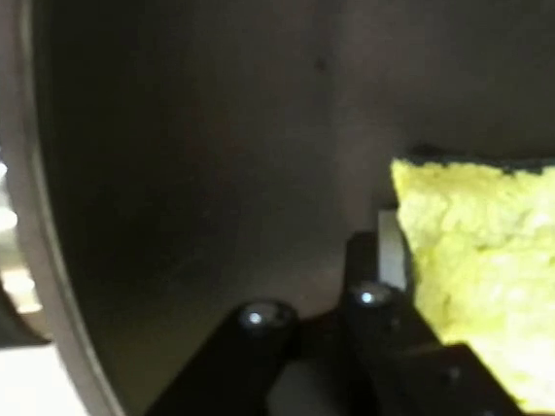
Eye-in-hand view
**Question:** How far is the pan floor seen at x=193, y=71 from where the picture was taken? (Unit: centimetres) No need to be exact.
**Answer:** 15 cm

**Question:** What's the spatial distance between the yellow-green sponge seen at x=524, y=265 and the pan floor seen at x=193, y=71? (Unit: centimetres) No need to be exact.
**Answer:** 8 cm

**Question:** the depth at the surface at x=201, y=329? (Unit: centimetres) No need to be exact.
**Answer:** 16 cm

